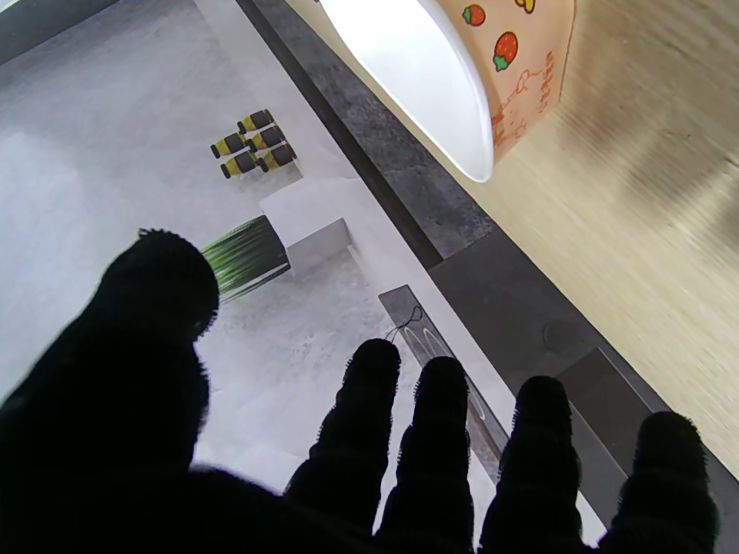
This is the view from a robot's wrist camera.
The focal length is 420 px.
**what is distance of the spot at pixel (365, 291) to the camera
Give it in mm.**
Close to 472 mm.

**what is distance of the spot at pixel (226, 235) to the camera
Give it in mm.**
Close to 530 mm.

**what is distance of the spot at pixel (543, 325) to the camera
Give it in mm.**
Close to 422 mm.

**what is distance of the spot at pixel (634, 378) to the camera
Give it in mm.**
Close to 378 mm.

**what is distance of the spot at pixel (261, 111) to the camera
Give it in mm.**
Close to 607 mm.

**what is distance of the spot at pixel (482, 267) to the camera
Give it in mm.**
Close to 460 mm.

